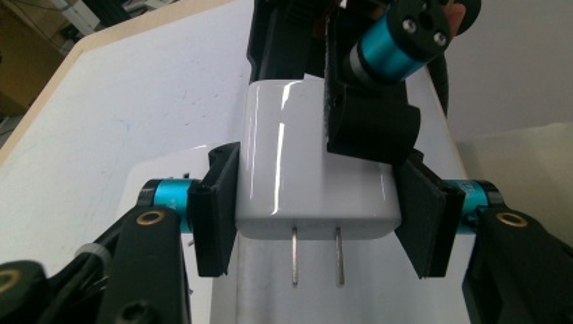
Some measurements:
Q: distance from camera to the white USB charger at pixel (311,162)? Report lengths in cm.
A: 8.1 centimetres
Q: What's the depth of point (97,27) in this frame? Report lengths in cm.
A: 190.0 centimetres
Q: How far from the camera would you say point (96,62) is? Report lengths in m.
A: 0.460 metres
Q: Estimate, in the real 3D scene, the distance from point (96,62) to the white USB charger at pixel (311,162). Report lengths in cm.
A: 51.2 centimetres
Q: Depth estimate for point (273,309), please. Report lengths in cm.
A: 17.5 centimetres
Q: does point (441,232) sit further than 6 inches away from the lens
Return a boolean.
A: False
